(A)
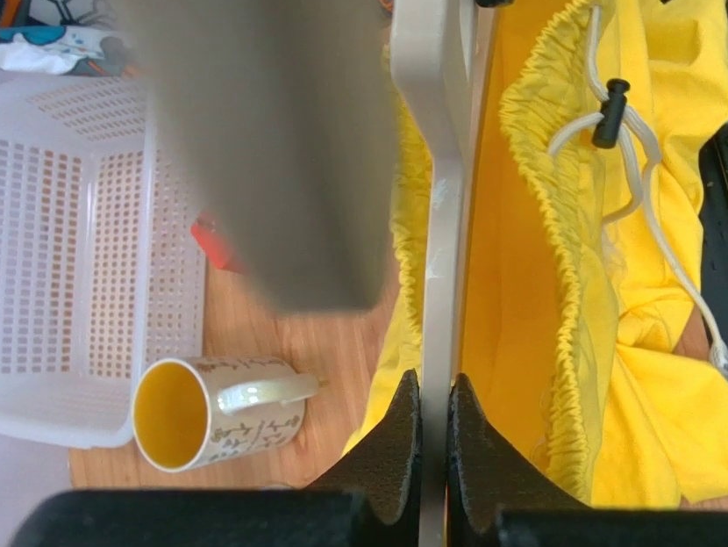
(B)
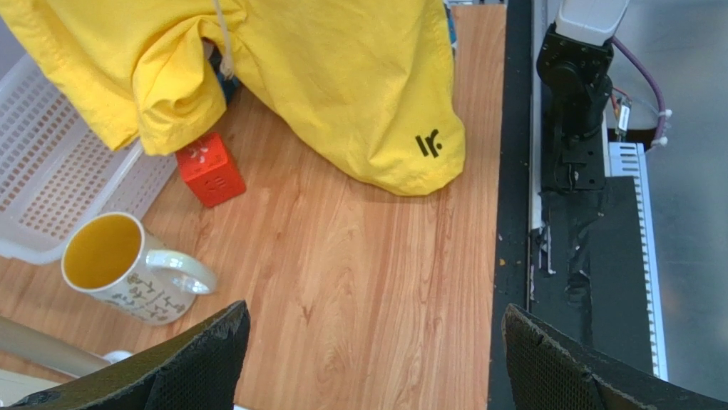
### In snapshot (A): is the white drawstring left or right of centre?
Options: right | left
right

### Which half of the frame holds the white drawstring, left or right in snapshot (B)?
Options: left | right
left

